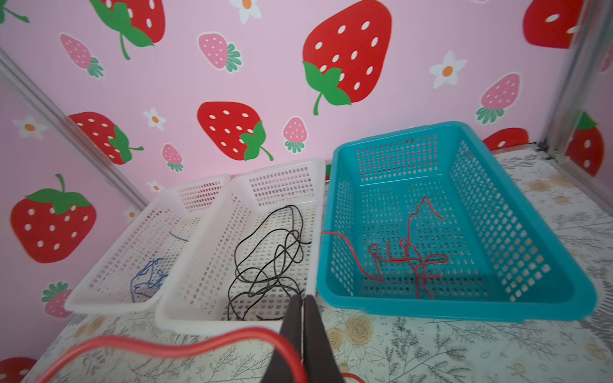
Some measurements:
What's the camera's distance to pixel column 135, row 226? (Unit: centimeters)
Depth: 57.6 cm.

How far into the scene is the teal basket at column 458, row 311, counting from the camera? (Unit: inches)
I'd estimate 8.3 in.

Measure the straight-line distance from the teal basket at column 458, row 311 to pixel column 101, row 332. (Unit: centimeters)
Around 69.4 cm.

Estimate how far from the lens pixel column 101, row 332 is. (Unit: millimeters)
Approximately 484 mm.

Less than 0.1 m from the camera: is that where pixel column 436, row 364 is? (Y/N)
N

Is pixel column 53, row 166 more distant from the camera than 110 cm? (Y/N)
N

